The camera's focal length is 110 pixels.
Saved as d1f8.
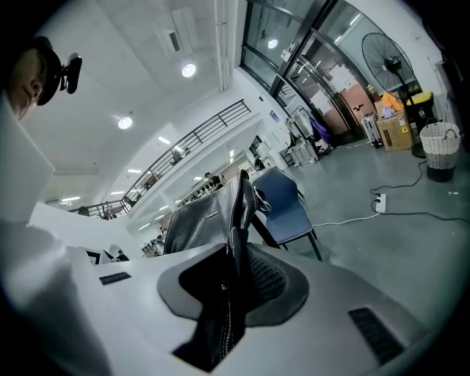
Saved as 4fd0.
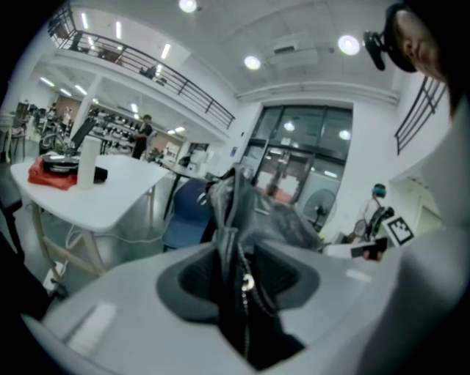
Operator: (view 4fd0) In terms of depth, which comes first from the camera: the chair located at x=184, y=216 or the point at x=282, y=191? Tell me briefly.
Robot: Pretty sure it's the chair located at x=184, y=216.
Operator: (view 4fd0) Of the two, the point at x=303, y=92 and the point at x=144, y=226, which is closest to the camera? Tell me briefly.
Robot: The point at x=144, y=226 is nearer.
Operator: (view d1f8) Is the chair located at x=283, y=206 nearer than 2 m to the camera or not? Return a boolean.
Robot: true
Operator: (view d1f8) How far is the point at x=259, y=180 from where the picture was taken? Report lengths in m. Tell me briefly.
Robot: Roughly 1.05 m from the viewpoint.
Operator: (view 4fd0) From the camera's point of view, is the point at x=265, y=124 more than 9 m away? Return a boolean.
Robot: false
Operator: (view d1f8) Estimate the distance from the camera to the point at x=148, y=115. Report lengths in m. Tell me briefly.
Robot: 3.70 m.
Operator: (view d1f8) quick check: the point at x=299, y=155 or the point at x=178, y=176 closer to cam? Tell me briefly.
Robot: The point at x=299, y=155, it seems.
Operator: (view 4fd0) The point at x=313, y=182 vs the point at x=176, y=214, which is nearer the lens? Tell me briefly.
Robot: The closer one is the point at x=176, y=214.
